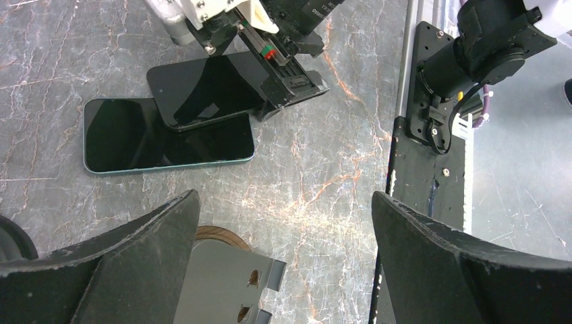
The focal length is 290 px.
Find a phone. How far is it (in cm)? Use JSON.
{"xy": [129, 142], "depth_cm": 25.9}
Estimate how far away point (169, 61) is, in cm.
29.6
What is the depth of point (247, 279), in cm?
23.9
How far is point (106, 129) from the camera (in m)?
0.254
